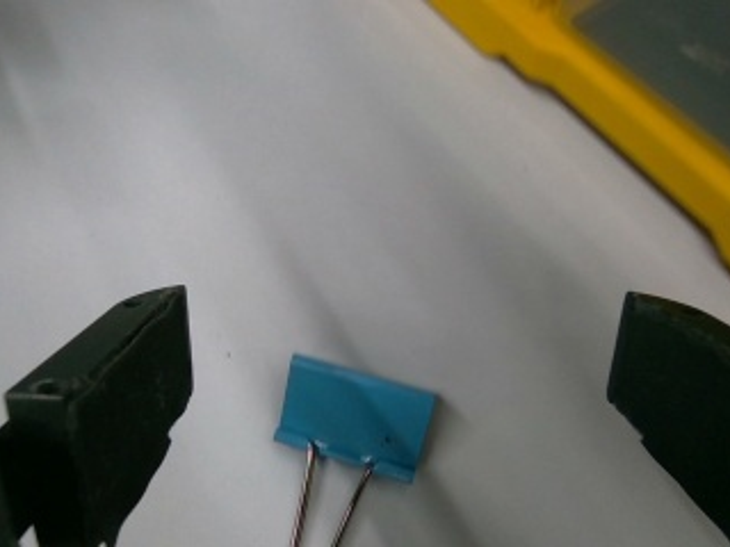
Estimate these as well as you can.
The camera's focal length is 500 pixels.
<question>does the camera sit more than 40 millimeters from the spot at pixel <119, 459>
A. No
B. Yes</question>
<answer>B.</answer>
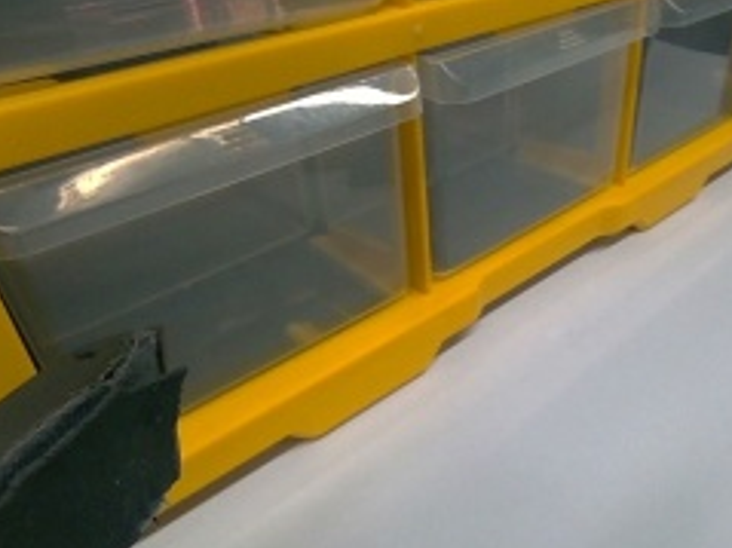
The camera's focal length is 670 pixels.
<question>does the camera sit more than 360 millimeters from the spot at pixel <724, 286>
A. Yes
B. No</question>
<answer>B.</answer>
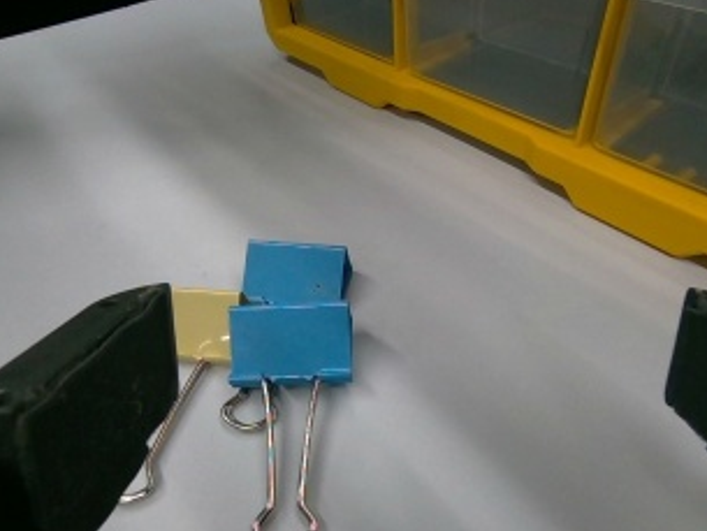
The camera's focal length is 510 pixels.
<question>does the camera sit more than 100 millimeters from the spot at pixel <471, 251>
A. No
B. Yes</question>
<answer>B.</answer>
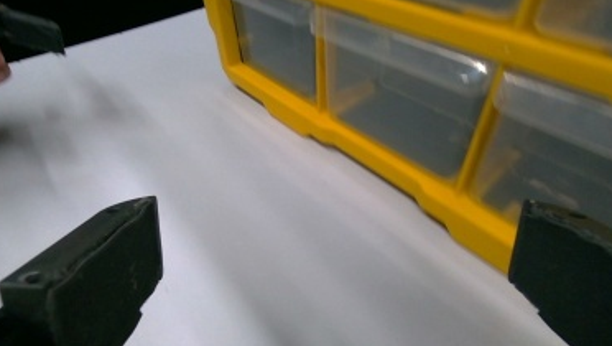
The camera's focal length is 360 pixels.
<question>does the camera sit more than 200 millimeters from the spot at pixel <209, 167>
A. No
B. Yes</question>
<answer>B.</answer>
